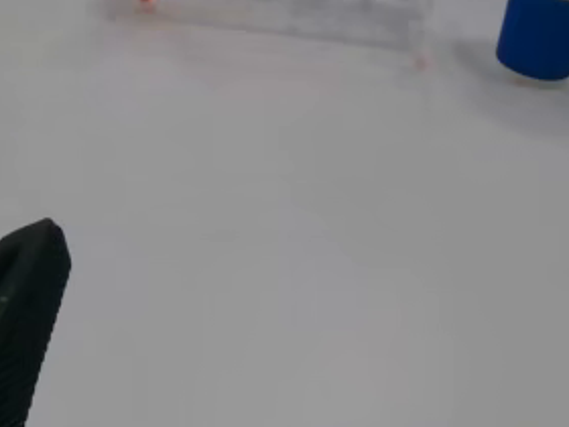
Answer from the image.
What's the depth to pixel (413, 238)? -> The z-distance from the camera to pixel (413, 238) is 34.9 cm.
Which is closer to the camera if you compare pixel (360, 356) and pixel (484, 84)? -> Of the two, pixel (360, 356) and pixel (484, 84), the one nearest the camera is pixel (360, 356).
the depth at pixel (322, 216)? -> Pixel (322, 216) appears at a camera distance of 35.5 cm.
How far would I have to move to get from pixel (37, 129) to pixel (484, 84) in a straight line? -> Pixel (484, 84) lies at a distance from pixel (37, 129) of about 31.3 cm.
